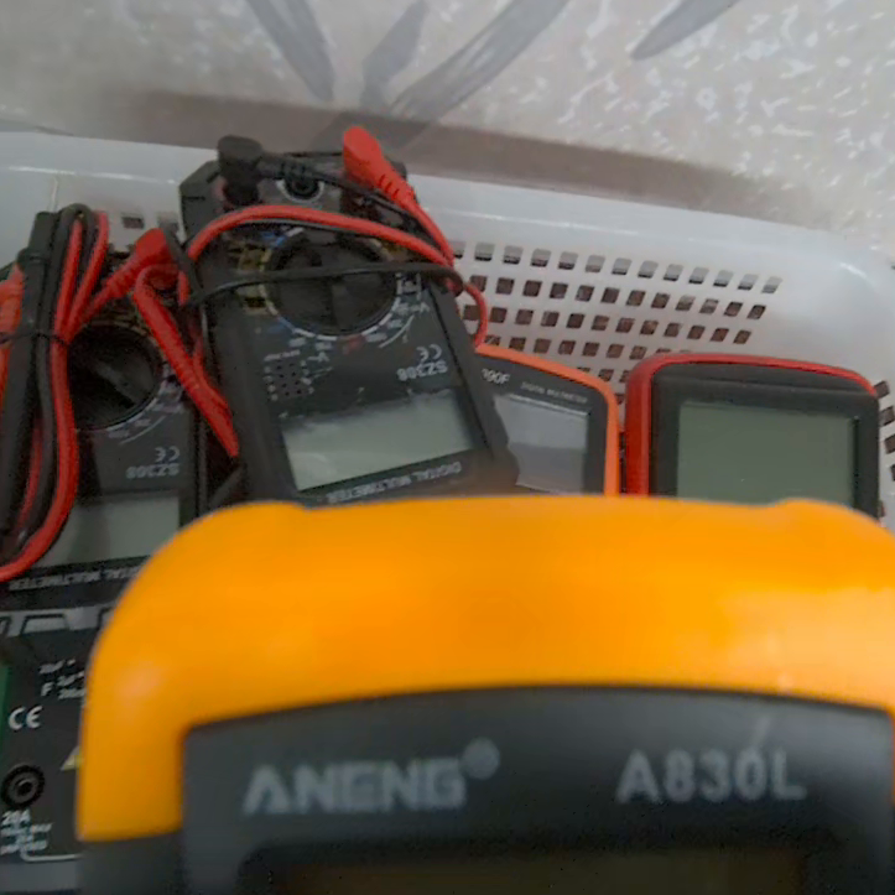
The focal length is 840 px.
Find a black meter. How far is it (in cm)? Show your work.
Pixel: (339, 337)
Opposite edges: (214, 354), (451, 292)
Size in the image = √((451 − 214)² + (354 − 292)²) = 245 px
Actual size ≈ 6.4 cm
Distance = focal length × actual size / size in the image = 840 × 6.4 / 245 = 21.9 cm
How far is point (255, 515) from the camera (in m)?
0.064
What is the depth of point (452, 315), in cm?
23.2
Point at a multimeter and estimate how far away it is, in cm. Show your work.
Pixel: (743, 430)
Opposite edges: (626, 418), (879, 443)
Size in the image = √((879 − 626)² + (443 − 418)²) = 254 px
Actual size ≈ 8.6 cm
Distance = focal length × actual size / size in the image = 840 × 8.6 / 254 = 28.4 cm
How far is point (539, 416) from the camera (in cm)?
27.3
